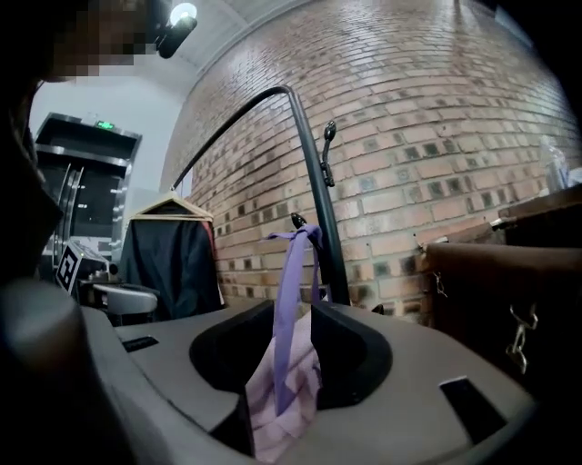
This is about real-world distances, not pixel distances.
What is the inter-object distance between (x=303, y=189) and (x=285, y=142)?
9.35 inches

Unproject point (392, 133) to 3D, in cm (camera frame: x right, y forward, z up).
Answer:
(32.0, 32.1, 31.1)

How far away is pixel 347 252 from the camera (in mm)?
385

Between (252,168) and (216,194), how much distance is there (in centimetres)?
29.4

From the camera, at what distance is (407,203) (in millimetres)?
307

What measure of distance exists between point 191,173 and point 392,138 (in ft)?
4.401

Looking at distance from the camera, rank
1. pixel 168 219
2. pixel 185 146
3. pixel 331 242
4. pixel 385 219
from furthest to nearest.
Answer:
pixel 185 146 > pixel 168 219 > pixel 385 219 > pixel 331 242

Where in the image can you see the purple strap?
(288, 273)

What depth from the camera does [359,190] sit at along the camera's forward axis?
1.227ft

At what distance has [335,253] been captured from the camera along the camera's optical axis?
0.582 feet

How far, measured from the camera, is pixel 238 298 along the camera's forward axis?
0.607m

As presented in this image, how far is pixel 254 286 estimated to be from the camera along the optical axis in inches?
21.94

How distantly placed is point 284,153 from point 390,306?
2.128ft

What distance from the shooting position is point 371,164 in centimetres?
35.7

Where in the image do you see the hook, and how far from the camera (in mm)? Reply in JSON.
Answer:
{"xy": [299, 221], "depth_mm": 212}

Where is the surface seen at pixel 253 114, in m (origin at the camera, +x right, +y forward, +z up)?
(-0.216, 0.631, 0.671)

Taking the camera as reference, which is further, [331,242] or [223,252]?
[223,252]

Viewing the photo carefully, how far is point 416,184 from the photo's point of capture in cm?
29.5

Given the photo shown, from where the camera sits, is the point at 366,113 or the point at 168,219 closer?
the point at 366,113
